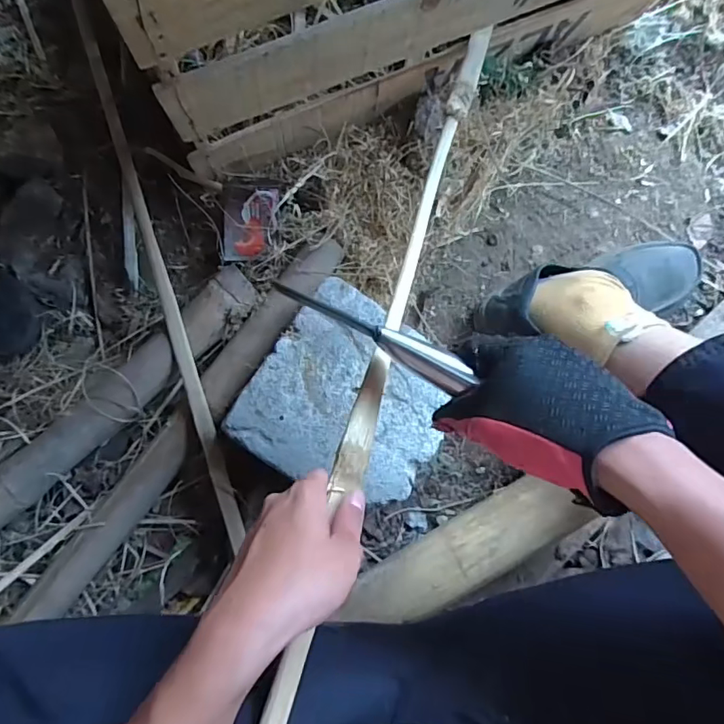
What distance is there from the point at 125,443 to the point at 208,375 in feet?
0.437

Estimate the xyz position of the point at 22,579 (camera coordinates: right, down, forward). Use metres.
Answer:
(-0.368, 0.235, 0.540)

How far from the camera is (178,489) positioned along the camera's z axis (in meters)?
0.569

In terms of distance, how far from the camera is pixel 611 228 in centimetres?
66.5

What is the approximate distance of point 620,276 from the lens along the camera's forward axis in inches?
22.27

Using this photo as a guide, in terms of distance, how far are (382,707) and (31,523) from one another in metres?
0.447

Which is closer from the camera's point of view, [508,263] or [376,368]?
[376,368]

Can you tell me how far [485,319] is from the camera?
0.589 metres

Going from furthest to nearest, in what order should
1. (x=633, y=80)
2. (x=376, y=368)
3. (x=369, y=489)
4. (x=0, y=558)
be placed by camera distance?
(x=633, y=80) > (x=0, y=558) > (x=369, y=489) > (x=376, y=368)

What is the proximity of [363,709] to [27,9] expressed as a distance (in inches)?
32.19

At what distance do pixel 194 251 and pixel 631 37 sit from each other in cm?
62.1

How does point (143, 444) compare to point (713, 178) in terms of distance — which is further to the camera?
point (713, 178)

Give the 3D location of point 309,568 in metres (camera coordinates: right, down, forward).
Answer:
(-0.031, 0.120, 0.298)

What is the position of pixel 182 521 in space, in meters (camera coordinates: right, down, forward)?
(-0.206, 0.182, 0.578)

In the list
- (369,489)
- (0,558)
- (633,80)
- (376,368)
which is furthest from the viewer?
(633,80)

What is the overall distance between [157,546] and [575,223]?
64.3cm

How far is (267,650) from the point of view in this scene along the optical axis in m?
0.266

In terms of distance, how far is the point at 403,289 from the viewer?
44.7cm

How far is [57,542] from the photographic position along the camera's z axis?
549 millimetres

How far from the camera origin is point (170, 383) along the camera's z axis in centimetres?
57.9

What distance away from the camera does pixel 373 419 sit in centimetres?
40.5

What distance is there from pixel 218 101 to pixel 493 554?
19.80 inches

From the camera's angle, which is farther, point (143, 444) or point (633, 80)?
point (633, 80)
